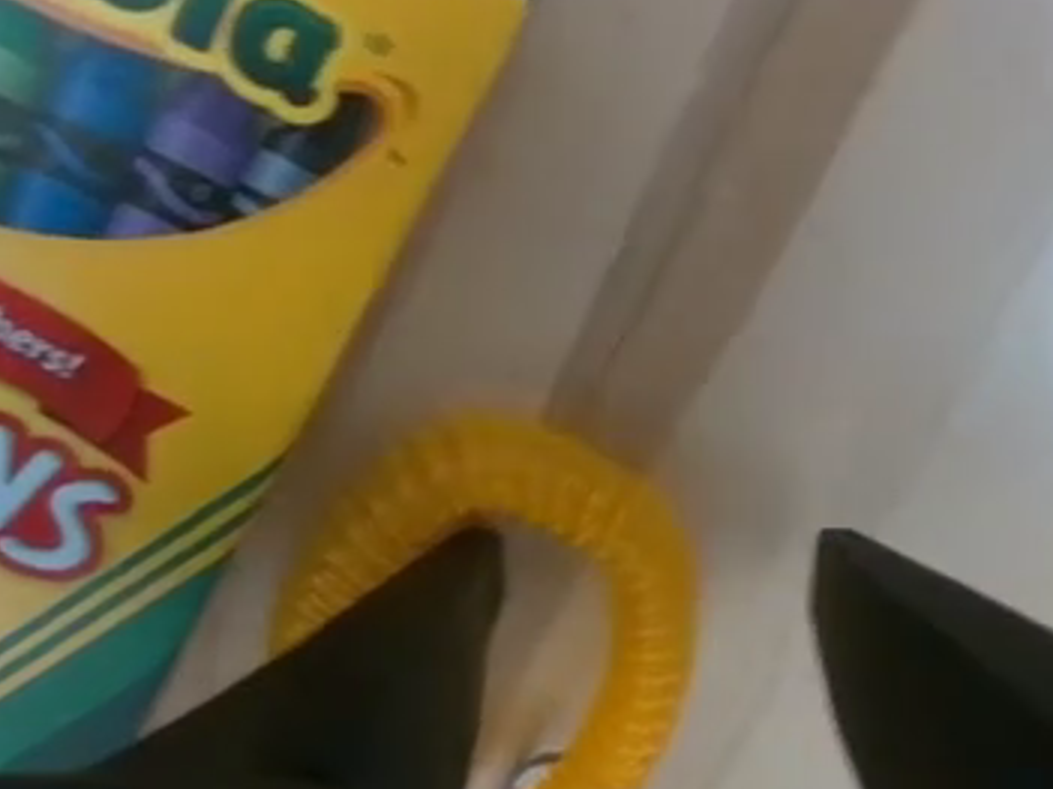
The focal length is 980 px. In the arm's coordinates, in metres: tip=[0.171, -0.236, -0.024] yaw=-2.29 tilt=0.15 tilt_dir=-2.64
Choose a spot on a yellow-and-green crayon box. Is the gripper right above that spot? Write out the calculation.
Yellow-and-green crayon box: pixel (40, 100)
Going straight down, the gripper lands at: (660, 574)
Error right in the image ≈ -0.048 m
Error up in the image ≈ 0.054 m
Image right, in the arm's axes = (cos(yaw), sin(yaw)) = (cos(-2.29), sin(-2.29)) = (-0.659, -0.752)
Image up, in the arm's axes = (-sin(yaw), cos(yaw)) = (0.752, -0.659)
Move = error right · image right + error up · image up = -0.048 · (-0.659, -0.752) + 0.054 · (0.752, -0.659) = (0.072, 0.001) m
Target = tip + move = (0.171, -0.236) + (0.072, 0.001) = (0.243, -0.235) m
Distance to move = √(0.072² + 0.001²) = 0.072 m
Lined up (within 0.02 m)? 0.072 ≥ 0.02, so no
